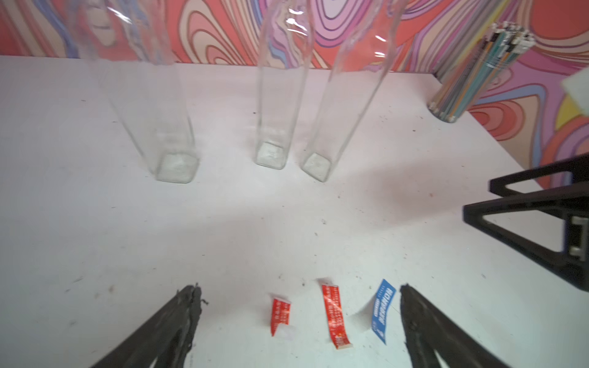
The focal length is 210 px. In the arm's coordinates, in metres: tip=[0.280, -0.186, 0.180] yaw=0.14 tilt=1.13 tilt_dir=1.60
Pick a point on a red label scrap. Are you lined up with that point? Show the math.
Red label scrap: at (340, 340)
Where the gripper would land, going straight down: (260, 325)
Error right in the picture ≈ 0.090 m
Error up in the picture ≈ -0.013 m
Picture right, in the arm's axes = (cos(yaw), sin(yaw)) = (cos(0.14), sin(0.14)) = (0.990, 0.140)
Picture up, in the arm's axes = (-sin(yaw), cos(yaw)) = (-0.140, 0.990)
Move = error right × picture right + error up × picture up = 0.090 × (0.990, 0.140) + (-0.013) × (-0.140, 0.990) = (0.091, 0.000) m
Goal = tip + move = (0.280, -0.186) + (0.091, 0.000) = (0.371, -0.186) m
Length of the move = √(0.091² + 0.000²) = 0.091 m
Lined up (within 0.02 m)? 0.091 ≥ 0.02, so no
